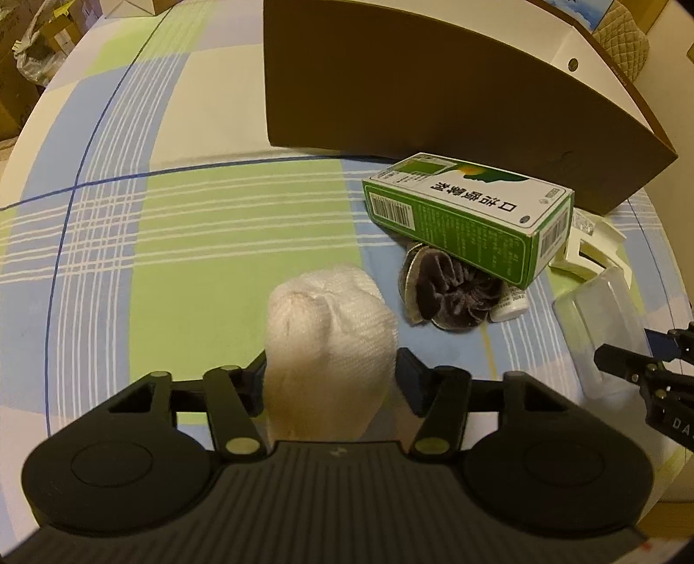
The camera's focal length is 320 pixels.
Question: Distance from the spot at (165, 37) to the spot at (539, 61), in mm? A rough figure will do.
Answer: about 393 mm

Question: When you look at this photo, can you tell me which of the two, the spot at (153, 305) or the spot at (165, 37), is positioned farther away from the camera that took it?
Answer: the spot at (165, 37)

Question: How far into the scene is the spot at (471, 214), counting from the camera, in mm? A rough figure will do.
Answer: about 136 mm

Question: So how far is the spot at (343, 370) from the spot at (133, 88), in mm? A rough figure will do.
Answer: about 322 mm

